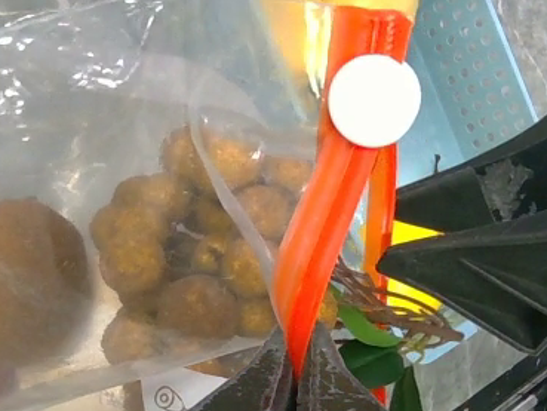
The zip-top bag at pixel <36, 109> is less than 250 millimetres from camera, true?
No.
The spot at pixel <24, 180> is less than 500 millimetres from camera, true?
Yes.
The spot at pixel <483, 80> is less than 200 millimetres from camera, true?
No.
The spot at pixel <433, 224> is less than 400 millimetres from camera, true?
Yes.
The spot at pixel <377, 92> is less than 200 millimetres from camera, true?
Yes.
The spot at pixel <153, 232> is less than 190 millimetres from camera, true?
No.
